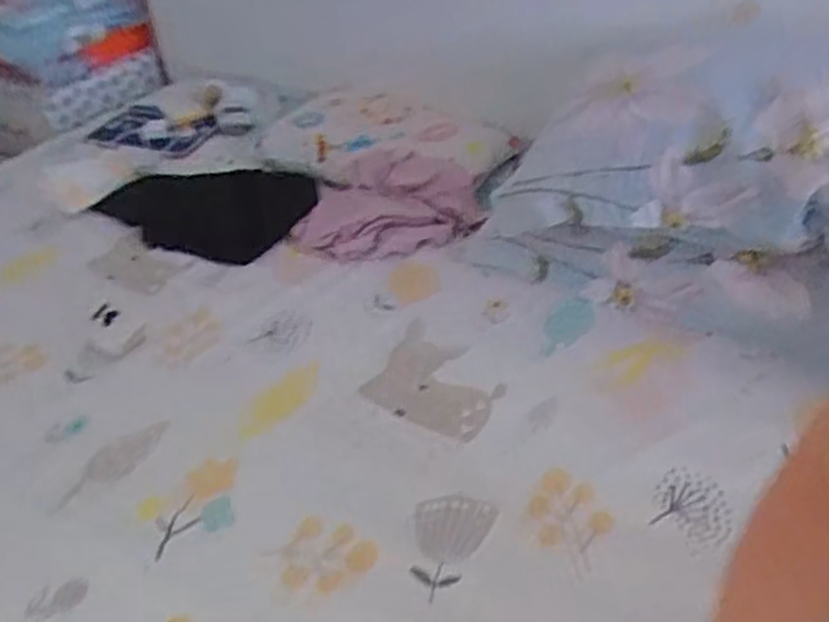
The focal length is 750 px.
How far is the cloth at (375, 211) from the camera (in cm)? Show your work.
Edges: (289, 241), (480, 206)
Physical size: about 31.6 cm
Size in the image = sqrt((480 - 289)^2 + (241 - 206)^2) = 194 px
Depth = focal length * physical size / size in the image = 750 * 31.6 / 194 = 122.2 cm
